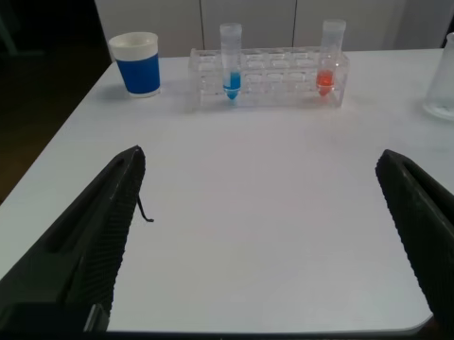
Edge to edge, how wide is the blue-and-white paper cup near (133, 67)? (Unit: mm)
63 mm

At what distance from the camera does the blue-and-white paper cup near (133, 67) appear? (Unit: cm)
48.8 cm

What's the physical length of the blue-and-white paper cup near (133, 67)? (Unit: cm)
10.7 cm

